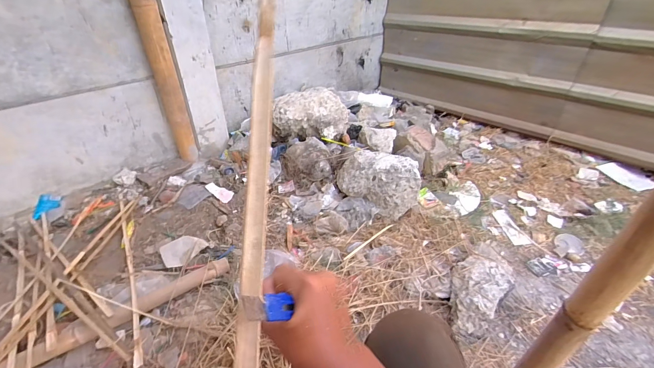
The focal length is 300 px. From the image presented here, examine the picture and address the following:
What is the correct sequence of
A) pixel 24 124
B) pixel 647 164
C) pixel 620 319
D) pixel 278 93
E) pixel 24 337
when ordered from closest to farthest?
pixel 24 337, pixel 620 319, pixel 24 124, pixel 647 164, pixel 278 93

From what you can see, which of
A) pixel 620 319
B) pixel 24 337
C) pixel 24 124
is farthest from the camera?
pixel 24 124

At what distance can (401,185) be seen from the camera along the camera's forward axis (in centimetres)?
115.2

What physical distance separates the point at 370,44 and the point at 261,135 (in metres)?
2.00

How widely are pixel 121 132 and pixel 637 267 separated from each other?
5.274 ft

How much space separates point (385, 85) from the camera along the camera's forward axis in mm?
2216

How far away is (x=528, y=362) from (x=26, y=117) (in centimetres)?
160.6

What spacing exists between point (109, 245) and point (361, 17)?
1.82m

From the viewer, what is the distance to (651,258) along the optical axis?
0.32m

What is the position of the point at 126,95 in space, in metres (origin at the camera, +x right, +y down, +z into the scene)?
(-0.836, -0.371, 1.255)

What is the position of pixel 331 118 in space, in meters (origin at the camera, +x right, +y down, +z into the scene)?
(0.023, -0.320, 1.476)

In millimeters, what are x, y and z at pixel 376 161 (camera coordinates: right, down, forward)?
(200, -92, 1209)

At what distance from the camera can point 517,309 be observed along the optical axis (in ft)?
3.09

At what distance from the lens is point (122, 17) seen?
1.12 metres

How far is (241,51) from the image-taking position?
1538 mm

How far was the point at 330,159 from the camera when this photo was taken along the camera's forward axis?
1.39 metres

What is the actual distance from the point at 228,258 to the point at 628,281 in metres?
1.00

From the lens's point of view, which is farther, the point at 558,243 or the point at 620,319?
the point at 558,243

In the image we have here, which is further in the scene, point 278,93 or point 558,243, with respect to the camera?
point 278,93

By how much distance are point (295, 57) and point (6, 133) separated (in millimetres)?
1269

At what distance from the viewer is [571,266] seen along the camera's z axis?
3.433ft

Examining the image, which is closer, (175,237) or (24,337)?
(24,337)

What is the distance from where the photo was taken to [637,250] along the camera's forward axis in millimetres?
328
